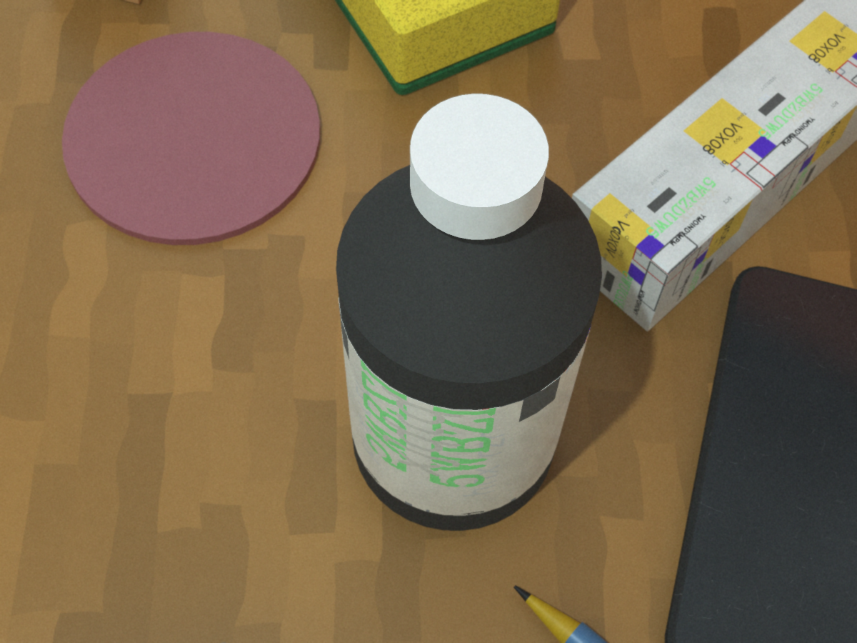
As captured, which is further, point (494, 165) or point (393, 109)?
point (393, 109)

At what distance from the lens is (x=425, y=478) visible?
35.5 cm

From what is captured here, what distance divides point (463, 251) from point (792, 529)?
6.71 inches

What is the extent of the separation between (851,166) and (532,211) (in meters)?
0.23

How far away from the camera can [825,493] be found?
39.1 centimetres

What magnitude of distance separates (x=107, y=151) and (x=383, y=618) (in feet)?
0.65

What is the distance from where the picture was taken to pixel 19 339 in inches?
16.57

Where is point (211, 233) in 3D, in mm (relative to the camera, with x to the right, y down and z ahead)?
(-77, -31, 437)

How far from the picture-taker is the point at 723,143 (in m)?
0.41

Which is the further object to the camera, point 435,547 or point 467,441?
point 435,547

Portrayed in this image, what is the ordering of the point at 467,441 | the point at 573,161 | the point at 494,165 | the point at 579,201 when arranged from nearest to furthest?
the point at 494,165 < the point at 467,441 < the point at 579,201 < the point at 573,161

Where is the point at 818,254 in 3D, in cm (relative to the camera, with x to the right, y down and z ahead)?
(13.9, -2.4, 44.2)

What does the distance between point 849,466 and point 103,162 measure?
0.915ft

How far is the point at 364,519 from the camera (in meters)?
0.39

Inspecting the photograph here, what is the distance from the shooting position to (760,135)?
0.42 meters

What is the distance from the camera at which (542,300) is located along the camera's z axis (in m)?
0.29

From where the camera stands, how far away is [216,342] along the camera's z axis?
42.2 centimetres
